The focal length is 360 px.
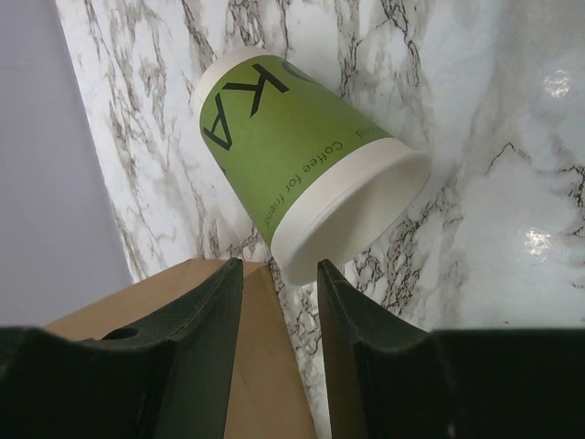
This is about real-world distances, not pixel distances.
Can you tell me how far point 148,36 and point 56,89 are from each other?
7.50 inches

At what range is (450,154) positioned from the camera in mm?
176

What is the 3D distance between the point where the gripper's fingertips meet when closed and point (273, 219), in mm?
21

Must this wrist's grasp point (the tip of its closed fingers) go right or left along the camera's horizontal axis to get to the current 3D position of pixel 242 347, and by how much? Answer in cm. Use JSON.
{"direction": "left", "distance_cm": 3.3}

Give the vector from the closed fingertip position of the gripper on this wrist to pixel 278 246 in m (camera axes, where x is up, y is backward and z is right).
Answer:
(0.009, -0.002, -0.001)

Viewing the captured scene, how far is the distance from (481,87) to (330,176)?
0.276ft

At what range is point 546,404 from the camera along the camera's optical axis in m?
0.03

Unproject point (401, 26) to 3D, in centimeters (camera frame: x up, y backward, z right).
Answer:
(9.5, -17.1, 5.1)

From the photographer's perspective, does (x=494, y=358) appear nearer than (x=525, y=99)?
Yes

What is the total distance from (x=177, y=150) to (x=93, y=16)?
16.5 cm

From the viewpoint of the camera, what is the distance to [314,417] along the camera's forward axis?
0.33m

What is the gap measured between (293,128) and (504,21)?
9.7cm

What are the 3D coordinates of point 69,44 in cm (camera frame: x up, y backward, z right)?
(20.3, -40.0, -25.5)

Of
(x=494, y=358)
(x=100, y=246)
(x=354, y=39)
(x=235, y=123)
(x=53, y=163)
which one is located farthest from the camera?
(x=100, y=246)

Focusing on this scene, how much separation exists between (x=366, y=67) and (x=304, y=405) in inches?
11.19

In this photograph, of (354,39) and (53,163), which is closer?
(354,39)

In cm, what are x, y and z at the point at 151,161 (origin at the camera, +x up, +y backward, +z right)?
(6.4, -36.7, -14.8)

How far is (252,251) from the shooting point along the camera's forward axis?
0.31m

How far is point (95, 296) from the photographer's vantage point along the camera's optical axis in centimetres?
49.1

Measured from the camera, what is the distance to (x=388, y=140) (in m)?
0.15

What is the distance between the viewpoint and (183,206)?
1.163 feet

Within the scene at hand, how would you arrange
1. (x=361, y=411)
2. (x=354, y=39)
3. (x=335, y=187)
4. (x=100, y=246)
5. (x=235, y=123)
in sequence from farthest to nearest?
1. (x=100, y=246)
2. (x=354, y=39)
3. (x=235, y=123)
4. (x=335, y=187)
5. (x=361, y=411)

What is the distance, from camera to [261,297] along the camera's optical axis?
0.29 m

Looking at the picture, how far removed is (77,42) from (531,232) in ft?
1.50

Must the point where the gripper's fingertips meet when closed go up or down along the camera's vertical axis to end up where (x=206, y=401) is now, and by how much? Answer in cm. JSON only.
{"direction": "down", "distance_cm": 2.5}

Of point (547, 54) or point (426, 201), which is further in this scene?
point (426, 201)

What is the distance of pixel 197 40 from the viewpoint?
0.27 metres
